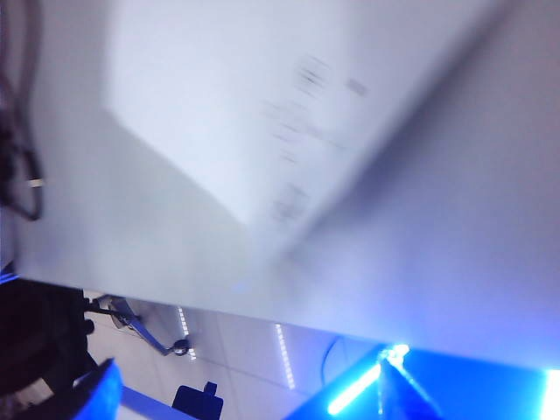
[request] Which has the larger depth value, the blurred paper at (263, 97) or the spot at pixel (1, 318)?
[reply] The spot at pixel (1, 318)
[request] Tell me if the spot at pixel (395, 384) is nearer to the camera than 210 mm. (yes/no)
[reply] Yes
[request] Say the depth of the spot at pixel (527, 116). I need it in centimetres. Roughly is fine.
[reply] Approximately 12 cm
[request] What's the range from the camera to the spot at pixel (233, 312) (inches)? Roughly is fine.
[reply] Approximately 9 in
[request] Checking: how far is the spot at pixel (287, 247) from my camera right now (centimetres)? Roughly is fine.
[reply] Approximately 19 cm
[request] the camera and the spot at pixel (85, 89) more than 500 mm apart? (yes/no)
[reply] No
